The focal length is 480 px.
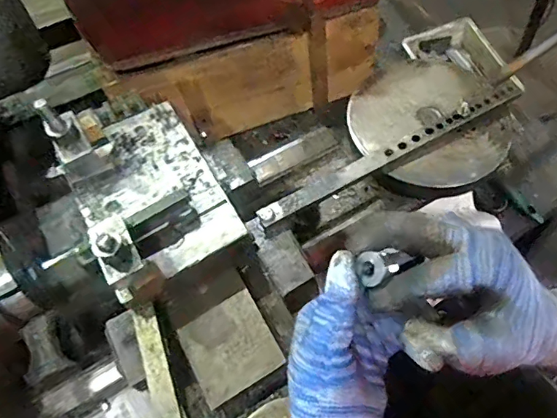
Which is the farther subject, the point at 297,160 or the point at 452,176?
the point at 297,160

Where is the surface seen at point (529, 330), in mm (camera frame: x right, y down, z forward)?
(140, 68, 251)

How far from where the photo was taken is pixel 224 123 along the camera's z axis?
2.262 ft

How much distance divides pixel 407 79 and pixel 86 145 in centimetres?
35.4

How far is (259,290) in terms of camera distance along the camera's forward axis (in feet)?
1.491

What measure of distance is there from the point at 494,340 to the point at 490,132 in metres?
0.337

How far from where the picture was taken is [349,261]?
28.3 centimetres

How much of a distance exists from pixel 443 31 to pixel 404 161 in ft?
1.109

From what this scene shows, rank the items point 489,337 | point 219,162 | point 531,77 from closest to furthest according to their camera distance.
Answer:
point 489,337, point 219,162, point 531,77

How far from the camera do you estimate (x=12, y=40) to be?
23.16 inches

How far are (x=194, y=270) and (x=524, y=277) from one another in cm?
28.5

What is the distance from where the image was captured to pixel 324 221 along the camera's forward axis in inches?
21.19

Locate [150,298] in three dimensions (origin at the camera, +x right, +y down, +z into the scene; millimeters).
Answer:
(-104, 75, 439)

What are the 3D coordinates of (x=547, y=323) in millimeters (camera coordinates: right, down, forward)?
(158, 68, 263)

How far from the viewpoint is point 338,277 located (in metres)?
0.280

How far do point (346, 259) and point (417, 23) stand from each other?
2.445ft

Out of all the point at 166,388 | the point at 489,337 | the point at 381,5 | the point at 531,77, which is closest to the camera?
the point at 489,337

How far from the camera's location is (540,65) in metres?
1.429

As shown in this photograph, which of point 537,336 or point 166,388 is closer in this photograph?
point 537,336

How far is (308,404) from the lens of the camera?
27.1 cm

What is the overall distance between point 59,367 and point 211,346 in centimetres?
16.8

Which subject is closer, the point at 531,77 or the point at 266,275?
the point at 266,275

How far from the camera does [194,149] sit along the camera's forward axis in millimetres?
482
